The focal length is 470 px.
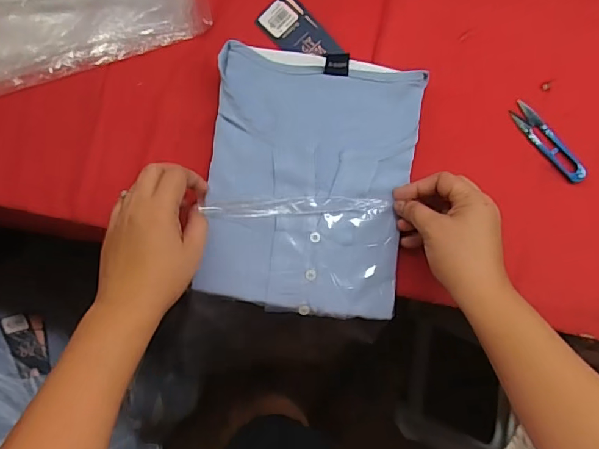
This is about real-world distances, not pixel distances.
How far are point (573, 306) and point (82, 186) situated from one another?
0.537 meters

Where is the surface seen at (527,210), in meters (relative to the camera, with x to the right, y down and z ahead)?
(0.242, -0.015, 0.499)

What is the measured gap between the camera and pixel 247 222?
46.2 centimetres

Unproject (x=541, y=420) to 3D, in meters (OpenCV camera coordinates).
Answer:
(0.180, 0.146, 0.350)

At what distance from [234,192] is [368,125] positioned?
5.99 inches

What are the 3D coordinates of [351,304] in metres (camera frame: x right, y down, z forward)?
(0.052, 0.079, 0.467)

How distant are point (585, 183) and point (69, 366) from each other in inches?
20.47

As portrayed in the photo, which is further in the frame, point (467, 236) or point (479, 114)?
point (479, 114)

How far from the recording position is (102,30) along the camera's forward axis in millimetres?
538

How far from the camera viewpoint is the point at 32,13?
54.5 cm

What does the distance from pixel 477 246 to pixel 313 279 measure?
154 mm

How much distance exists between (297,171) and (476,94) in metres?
0.224

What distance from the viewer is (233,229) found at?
463mm

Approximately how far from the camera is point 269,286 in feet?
1.503

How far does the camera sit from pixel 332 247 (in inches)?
18.30

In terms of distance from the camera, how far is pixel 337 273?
1.521ft

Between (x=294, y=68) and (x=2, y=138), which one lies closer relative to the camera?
(x=294, y=68)

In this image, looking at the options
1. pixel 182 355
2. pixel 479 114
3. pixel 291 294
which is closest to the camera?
pixel 291 294

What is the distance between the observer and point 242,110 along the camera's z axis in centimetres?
47.8

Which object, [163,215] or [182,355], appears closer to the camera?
[163,215]

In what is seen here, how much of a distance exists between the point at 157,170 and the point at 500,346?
331 millimetres

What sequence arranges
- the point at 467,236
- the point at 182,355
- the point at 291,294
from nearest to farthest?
the point at 467,236
the point at 291,294
the point at 182,355

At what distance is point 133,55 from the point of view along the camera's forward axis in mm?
539
